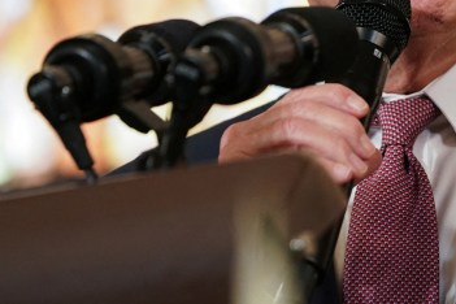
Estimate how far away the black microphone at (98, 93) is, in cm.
407.0
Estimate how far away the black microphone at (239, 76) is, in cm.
406.6
